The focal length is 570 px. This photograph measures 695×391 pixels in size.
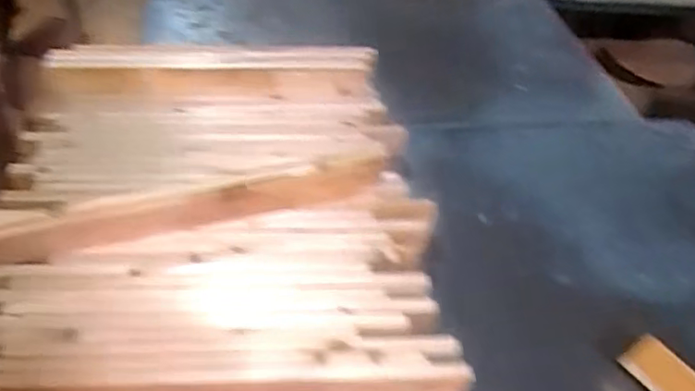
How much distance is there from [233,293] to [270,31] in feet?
2.53

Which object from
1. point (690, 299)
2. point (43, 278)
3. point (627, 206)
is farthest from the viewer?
point (627, 206)

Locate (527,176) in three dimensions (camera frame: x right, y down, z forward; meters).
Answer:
(0.282, -0.029, 0.932)

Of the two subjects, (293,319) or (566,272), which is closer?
(293,319)

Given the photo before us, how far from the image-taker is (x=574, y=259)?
823 millimetres

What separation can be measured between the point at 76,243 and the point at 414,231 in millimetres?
434

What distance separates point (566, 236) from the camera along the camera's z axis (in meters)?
0.85

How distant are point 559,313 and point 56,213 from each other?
0.64m

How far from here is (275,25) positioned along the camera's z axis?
1.28 m

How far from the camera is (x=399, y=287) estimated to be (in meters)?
0.69

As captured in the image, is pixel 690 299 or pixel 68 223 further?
pixel 690 299

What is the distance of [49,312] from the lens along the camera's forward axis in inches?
24.02

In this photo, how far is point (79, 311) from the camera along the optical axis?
61.6 centimetres

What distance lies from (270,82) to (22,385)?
1.916 ft

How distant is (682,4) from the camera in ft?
5.00

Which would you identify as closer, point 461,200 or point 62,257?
point 62,257

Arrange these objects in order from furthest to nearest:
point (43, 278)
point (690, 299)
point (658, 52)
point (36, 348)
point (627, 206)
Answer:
point (658, 52) → point (627, 206) → point (690, 299) → point (43, 278) → point (36, 348)

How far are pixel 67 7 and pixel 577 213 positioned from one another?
2.29 metres

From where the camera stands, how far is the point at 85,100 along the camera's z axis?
928 mm

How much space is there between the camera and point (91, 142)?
838 mm

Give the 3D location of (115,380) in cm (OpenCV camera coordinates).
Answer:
(-24.2, 19.2, 56.3)

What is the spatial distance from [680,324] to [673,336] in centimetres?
2.2

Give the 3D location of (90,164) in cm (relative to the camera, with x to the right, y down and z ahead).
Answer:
(-37.2, -4.5, 79.3)
